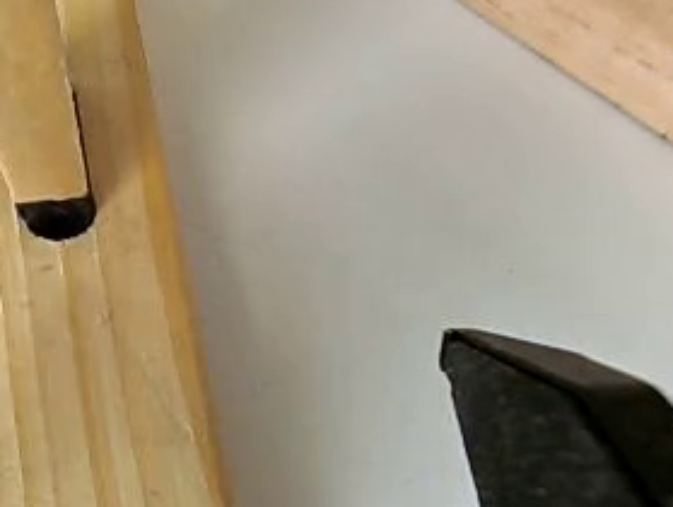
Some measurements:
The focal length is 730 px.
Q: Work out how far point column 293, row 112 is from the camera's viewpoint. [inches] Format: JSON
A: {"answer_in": 6.3}
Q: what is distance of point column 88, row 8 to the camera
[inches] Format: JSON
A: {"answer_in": 5.7}
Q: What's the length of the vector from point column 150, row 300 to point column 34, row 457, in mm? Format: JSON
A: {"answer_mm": 32}
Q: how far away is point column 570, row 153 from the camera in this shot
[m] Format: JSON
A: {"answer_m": 0.176}
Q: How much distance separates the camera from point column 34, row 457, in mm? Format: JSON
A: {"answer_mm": 106}
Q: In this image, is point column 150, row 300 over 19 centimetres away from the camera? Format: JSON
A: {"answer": false}
